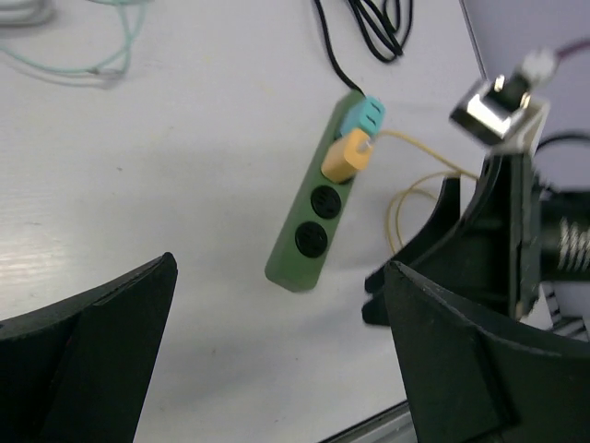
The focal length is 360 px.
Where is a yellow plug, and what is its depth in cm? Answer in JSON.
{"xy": [348, 154], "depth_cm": 34.7}
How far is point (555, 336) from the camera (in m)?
0.075
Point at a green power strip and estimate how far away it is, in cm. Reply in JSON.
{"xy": [301, 246], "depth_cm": 34.7}
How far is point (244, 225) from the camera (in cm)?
35.8
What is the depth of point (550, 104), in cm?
61.4
